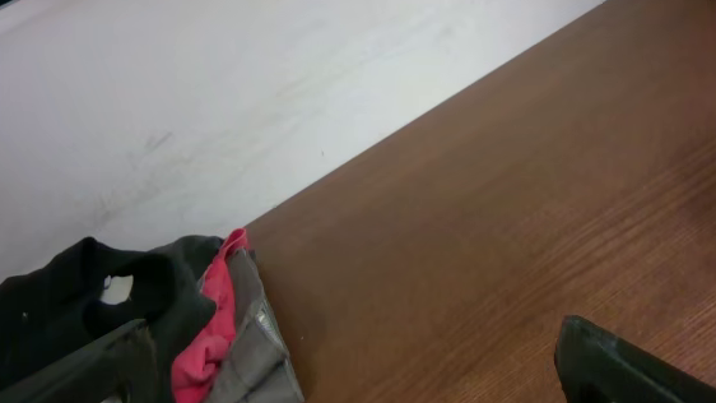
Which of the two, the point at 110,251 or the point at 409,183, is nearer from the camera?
the point at 110,251

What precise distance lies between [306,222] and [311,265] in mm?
99

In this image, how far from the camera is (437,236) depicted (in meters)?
0.406

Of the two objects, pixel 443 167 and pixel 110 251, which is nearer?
pixel 110 251

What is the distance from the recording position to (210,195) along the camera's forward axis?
23.74 inches

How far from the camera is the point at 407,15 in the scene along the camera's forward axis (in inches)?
24.10

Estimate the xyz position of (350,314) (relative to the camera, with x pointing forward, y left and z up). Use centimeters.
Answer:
(37.4, 0.6, -10.1)

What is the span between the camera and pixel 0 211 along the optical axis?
520mm

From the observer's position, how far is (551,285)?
30.2 cm

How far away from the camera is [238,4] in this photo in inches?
20.96

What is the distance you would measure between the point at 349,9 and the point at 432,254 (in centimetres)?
38.4

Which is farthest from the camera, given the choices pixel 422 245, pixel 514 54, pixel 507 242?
pixel 514 54

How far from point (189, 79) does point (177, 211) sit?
18.5 cm

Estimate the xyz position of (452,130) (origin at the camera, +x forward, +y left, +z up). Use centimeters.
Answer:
(57.8, -13.3, 9.9)

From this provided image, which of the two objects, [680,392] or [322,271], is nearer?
[680,392]

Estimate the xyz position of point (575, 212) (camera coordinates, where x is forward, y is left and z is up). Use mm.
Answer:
(349, -185, -9)

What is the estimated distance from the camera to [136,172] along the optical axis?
55.9 cm

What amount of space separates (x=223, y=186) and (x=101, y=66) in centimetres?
21.3

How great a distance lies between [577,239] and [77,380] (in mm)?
338

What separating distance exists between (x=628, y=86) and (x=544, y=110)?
92mm

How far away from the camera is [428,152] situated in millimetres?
559

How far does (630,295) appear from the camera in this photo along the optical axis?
10.55 inches

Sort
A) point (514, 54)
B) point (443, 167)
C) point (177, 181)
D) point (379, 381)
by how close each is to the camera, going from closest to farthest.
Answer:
point (379, 381)
point (443, 167)
point (177, 181)
point (514, 54)
